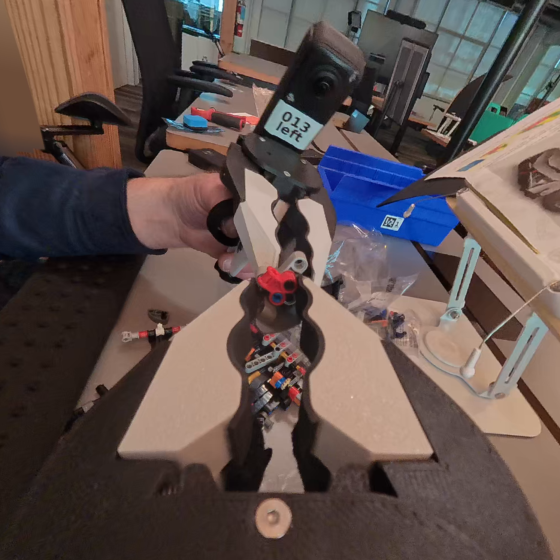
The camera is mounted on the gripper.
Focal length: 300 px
**Question:** What distance is there between the small dark grey lego sub-assembly at x=273, y=280 and the white stand at x=514, y=362?
**Answer:** Around 12.2 inches.

**Question:** I want to know how far the small dark grey lego sub-assembly at x=273, y=280 is from the camera.
**Answer:** It's roughly 5.2 inches from the lens.

**Question:** Estimate depth: the white stand at x=514, y=362.
**Answer:** Close to 12.0 inches.

**Question:** What is the distance between the camera and pixel x=551, y=373?
**Answer:** 16.9 inches, roughly.

**Question:** Range to pixel x=169, y=519?
**Answer:** Roughly 1.8 inches.

**Question:** Figure out whether pixel x=485, y=331 or pixel x=210, y=214 is nearer the camera.
**Answer:** That would be pixel x=210, y=214.

**Question:** Find the depth of pixel x=113, y=26.
**Answer:** Its depth is about 155.3 inches.

**Question:** What's the z-distance of pixel x=102, y=296 from the camera?
**Answer:** 12.4 inches from the camera.

